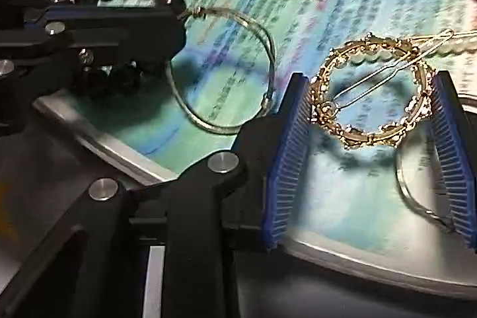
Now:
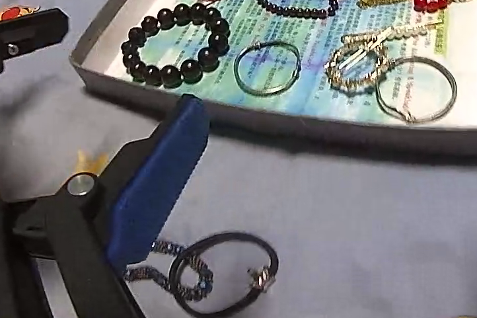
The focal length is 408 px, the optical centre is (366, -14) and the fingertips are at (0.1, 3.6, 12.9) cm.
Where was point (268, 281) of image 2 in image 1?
out of view
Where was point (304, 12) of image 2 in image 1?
out of view
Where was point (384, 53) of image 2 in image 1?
[421, 82]
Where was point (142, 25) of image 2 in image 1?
out of view
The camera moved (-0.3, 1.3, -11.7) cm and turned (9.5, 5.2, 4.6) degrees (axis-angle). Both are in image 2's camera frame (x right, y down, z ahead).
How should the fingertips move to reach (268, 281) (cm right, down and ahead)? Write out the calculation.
Same point in image 1: out of view, so can't triangulate
Estimated depth ≈ 15.0 cm
Right of the camera ≈ -4.6 cm
Down from the camera ≈ 13.9 cm
Offset = (right, down, depth) - fingertips = (-4.6, 13.9, 15.0) - (0.1, 3.6, 12.9) = (-4.7, 10.3, 2.1) cm
Would closing now pinch that exact spot? no
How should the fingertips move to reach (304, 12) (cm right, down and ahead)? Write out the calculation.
Same point in image 1: out of view, so can't triangulate
Estimated depth ≈ 29.2 cm
Right of the camera = (x - centre x) × depth / focal length = (304 - 366) × 29.2 / 408 = -4.4 cm
Down from the camera = (y - centre y) × depth / focal length = (12 - (-14)) × 29.2 / 408 = 1.9 cm
Offset = (right, down, depth) - fingertips = (-4.4, 1.9, 29.2) - (0.1, 3.6, 12.9) = (-4.5, -1.7, 16.3) cm
Would closing now pinch that exact spot? no
